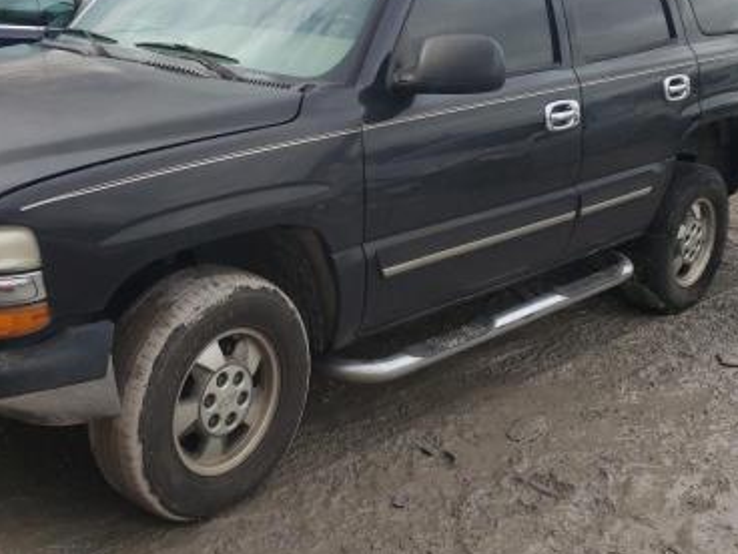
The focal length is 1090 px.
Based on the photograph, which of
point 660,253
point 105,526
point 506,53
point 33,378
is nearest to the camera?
point 33,378

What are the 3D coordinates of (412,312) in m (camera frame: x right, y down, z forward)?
(0.15, 0.12, 3.86)

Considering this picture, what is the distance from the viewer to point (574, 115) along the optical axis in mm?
4234

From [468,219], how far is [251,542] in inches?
54.1

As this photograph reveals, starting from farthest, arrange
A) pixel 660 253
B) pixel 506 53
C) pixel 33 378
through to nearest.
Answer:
pixel 660 253 → pixel 506 53 → pixel 33 378

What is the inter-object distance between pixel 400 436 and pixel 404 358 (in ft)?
1.28

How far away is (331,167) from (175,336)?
745 millimetres

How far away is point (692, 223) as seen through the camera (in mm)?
5376

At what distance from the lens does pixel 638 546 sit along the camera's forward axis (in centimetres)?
339

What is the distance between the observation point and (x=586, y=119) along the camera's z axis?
4.31m

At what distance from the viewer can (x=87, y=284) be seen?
9.23 feet

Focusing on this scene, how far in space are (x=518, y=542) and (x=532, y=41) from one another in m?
1.88

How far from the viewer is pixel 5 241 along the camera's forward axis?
2.65 meters

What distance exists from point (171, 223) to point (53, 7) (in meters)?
4.30

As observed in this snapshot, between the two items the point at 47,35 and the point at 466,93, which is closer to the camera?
the point at 466,93

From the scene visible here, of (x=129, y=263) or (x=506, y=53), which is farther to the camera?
(x=506, y=53)

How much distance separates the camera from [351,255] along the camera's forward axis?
11.5 ft

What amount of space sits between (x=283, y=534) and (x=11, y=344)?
3.46 feet

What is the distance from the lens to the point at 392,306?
12.3 ft

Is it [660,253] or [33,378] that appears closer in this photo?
[33,378]

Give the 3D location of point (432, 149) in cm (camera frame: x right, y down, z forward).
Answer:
(21, -43, 367)

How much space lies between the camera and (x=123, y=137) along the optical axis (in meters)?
2.97

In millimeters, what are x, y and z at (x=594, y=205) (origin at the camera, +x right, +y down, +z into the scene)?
(918, -293, 4518)
